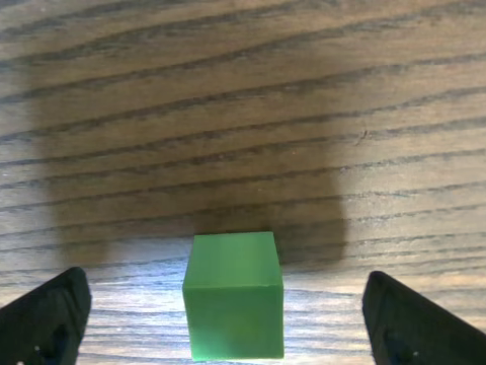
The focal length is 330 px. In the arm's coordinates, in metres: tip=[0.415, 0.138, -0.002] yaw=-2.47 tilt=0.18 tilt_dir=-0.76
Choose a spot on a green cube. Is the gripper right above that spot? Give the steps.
Green cube: at (233, 294)
Spot straight below the gripper: (225, 287)
Offset right in the picture ~ 0.003 m
Offset up in the picture ~ 0.007 m, after correcting for the viewing angle (in raw pixels, the point is below the landing spot)
Picture right, in the arm's axes = (cos(yaw), sin(yaw)) = (cos(-2.47), sin(-2.47)) = (-0.783, -0.622)
Picture up, in the arm's axes = (-sin(yaw), cos(yaw)) = (0.622, -0.783)
Move = offset right * picture right + offset up * picture up = 0.003 * (-0.783, -0.622) + 0.007 * (0.622, -0.783) = (0.002, -0.007) m
Goal = tip + move = (0.415, 0.138) + (0.002, -0.007) = (0.417, 0.131) m
Distance to move = sqrt(0.002**2 + (-0.007)**2) = 0.007 m
Lined up (within 0.02 m)? 0.007 < 0.02, so yes
